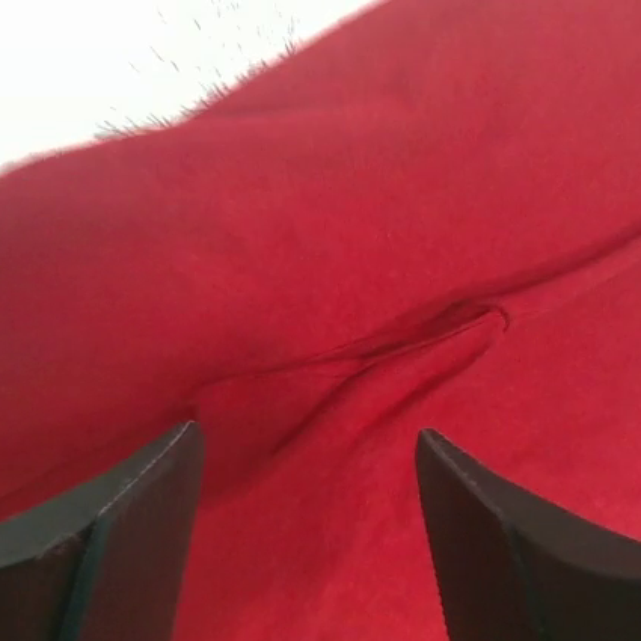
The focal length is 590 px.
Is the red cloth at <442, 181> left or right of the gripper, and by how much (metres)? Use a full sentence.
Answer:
In the left-right direction, the red cloth at <442, 181> is displaced from the claw by 0.044 m right.
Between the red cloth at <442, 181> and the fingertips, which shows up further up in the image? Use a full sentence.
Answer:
The red cloth at <442, 181> is further up in the image.
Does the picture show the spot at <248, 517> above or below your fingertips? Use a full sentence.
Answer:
In the picture, the spot at <248, 517> is below the fingertips.
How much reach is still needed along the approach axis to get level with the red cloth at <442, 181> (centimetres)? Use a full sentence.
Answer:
In the pointing direction, the distance still to close between the jaws and the red cloth at <442, 181> is 8.6 cm.
